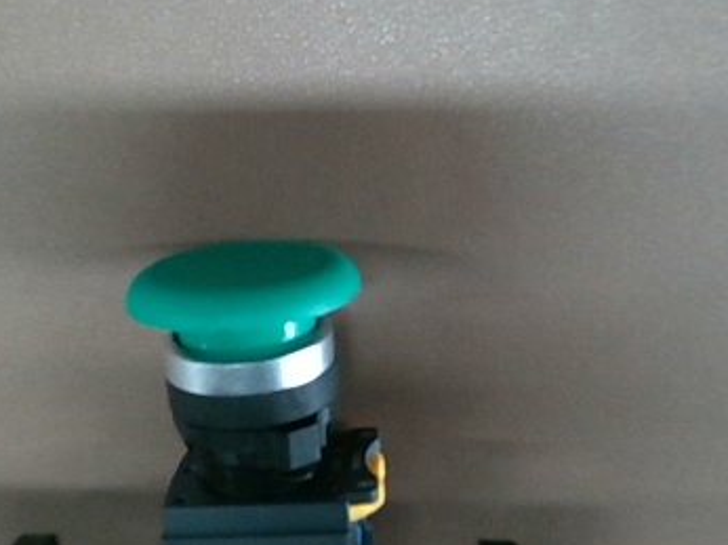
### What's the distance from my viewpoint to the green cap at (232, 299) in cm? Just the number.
13.0

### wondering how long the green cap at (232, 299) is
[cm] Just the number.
3.8

